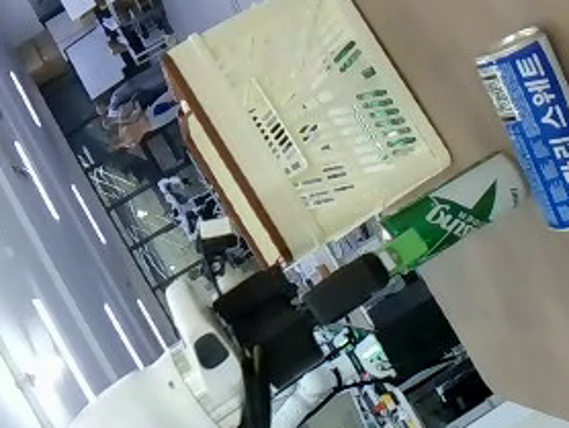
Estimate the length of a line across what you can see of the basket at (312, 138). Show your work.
Actual size ≈ 24.9 cm
Edge pixels: (235, 16), (362, 220)
Apparent size = √((362 - 235)² + (220 - 16)²) = 240 px
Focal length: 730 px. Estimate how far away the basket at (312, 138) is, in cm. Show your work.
Depth = focal length × actual size / apparent size = 730 × 24.9 / 240 = 75.7 cm
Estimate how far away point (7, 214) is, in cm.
517.9
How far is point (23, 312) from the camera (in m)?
4.946
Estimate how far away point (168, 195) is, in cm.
584.9
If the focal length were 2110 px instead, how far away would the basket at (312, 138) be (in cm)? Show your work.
Depth = focal length × actual size / apparent size = 2110 × 24.9 / 240 = 218.9 cm
